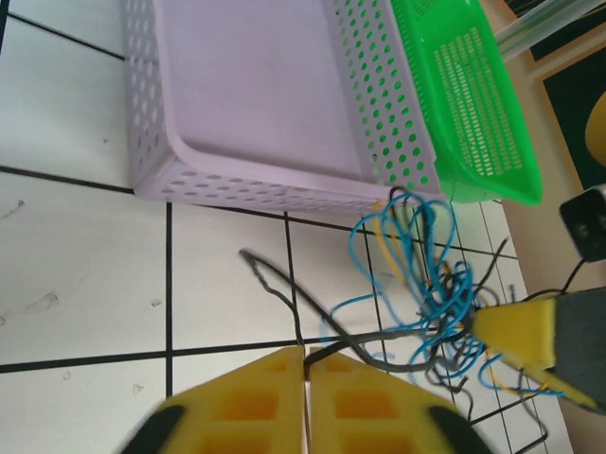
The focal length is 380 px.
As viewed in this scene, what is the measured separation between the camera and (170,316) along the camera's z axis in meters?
0.23

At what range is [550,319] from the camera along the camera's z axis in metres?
0.18

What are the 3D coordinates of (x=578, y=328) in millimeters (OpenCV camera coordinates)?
(132, 48, 177)

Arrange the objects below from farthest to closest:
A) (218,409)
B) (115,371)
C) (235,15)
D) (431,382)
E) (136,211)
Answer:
(431,382)
(235,15)
(136,211)
(115,371)
(218,409)

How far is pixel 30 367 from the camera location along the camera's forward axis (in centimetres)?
17.8

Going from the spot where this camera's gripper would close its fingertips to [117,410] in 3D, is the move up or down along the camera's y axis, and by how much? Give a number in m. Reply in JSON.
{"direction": "down", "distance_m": 0.061}

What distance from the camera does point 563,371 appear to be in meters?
0.17

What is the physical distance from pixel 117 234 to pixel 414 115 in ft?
0.90

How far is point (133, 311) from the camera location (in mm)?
215

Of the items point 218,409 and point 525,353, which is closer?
point 218,409

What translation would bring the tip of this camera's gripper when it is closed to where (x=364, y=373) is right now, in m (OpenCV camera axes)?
(0.011, -0.005, -0.017)

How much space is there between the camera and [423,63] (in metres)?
0.35

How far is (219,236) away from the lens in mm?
267

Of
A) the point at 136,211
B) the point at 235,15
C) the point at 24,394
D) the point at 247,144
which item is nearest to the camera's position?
the point at 24,394

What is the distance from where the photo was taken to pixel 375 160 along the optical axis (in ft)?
1.30

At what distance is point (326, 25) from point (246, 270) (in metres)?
0.32

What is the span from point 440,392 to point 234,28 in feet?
1.33

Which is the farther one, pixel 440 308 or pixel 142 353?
pixel 142 353

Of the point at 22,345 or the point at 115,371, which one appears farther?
the point at 115,371

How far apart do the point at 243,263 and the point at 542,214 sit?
60.7 centimetres

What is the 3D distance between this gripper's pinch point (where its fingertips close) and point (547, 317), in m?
0.15

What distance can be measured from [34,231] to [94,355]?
0.07m

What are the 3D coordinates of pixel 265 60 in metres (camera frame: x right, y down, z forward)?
(-0.034, -0.161, 0.355)

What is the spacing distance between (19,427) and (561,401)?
2.345 ft

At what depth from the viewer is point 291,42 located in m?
0.39

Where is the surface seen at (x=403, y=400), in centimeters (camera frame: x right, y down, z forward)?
(1.8, 3.0, 6.6)

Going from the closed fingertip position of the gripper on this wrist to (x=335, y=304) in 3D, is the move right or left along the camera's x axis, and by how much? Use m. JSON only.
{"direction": "right", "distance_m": 0.028}
